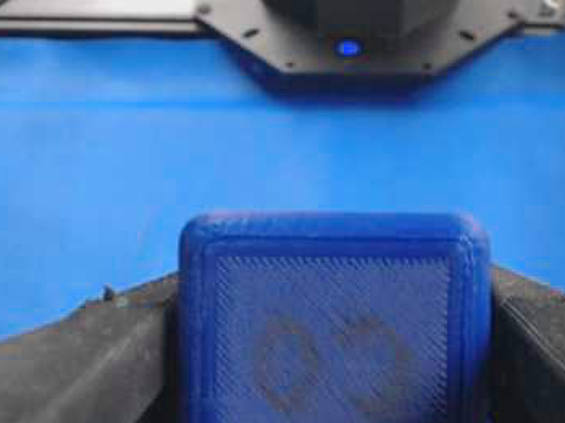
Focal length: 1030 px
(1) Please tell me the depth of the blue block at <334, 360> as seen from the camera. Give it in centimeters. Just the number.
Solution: 13.7
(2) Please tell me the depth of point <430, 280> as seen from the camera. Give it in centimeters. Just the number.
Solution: 13.6
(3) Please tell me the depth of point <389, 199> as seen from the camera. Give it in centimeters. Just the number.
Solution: 53.8
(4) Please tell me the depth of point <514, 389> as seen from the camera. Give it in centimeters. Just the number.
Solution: 14.2
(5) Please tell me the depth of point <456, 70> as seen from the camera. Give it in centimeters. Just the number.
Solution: 59.8
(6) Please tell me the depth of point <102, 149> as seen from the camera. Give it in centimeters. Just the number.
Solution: 57.2
